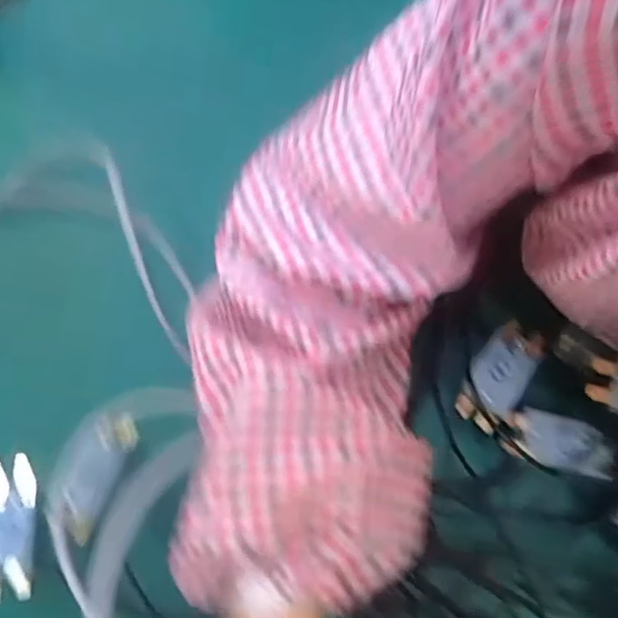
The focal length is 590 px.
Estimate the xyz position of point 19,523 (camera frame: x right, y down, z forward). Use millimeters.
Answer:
(-170, 126, 346)

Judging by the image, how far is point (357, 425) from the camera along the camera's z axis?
10.55 inches

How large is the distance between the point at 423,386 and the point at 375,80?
0.179 meters

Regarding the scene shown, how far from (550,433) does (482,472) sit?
5.4 centimetres

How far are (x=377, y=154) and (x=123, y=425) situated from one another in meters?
0.223

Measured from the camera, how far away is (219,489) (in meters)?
0.248

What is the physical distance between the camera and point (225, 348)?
10.66 inches

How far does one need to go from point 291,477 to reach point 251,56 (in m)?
0.411

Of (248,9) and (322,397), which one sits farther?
(248,9)

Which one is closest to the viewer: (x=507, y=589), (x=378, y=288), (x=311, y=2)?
(x=378, y=288)

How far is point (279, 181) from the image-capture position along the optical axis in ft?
1.053

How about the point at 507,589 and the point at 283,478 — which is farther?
the point at 507,589

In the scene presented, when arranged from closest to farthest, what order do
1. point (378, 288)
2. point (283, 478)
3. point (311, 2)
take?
point (283, 478), point (378, 288), point (311, 2)

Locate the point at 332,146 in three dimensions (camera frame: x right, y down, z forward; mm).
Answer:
(11, -77, 281)

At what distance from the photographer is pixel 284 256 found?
290 mm

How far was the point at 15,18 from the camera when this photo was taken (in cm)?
48.3

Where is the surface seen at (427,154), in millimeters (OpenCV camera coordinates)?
(48, -62, 236)

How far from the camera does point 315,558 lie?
0.848 ft

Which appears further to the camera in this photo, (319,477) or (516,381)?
(516,381)

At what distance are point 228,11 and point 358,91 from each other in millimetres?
285

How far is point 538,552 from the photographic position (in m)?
0.337

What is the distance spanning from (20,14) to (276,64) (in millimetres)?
214

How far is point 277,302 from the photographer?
302 mm
